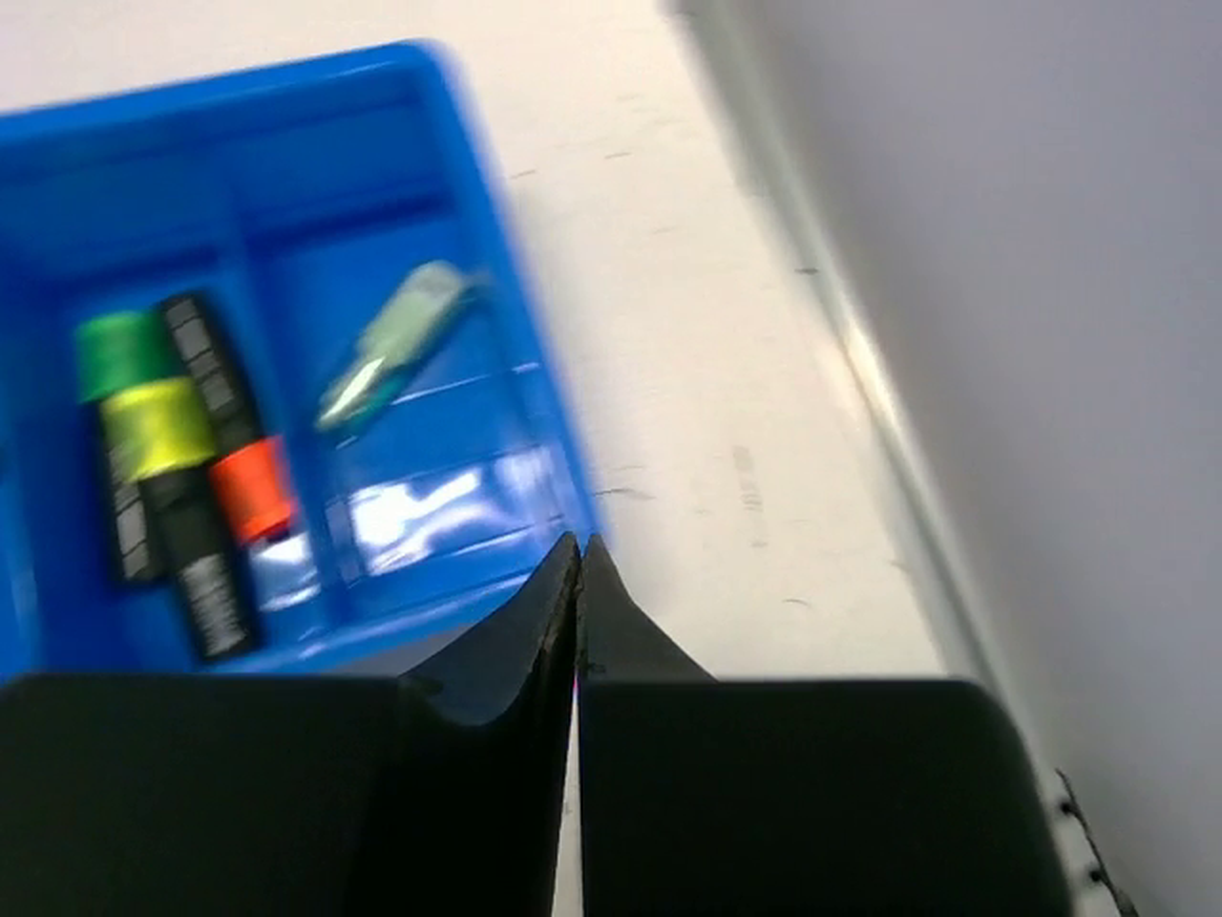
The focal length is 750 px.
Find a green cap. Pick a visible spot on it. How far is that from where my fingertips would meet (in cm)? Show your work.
Where the fingertips would meet: pixel (579, 553), depth ≈ 14.9 cm
Green cap: pixel (125, 352), depth ≈ 28.4 cm
Ahead = object depth − fingertip depth = 28.4 − 14.9 = 13.5 cm
Right of the fingertips ≈ -18.1 cm
Down from the fingertips ≈ -6.2 cm
Straight-line distance = √(ahead² + right² + down²) = √(13.5² + (-18.1)² + (-6.2)²) = 23.4 cm
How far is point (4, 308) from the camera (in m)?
0.259
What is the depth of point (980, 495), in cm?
34.6
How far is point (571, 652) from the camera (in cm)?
9.8
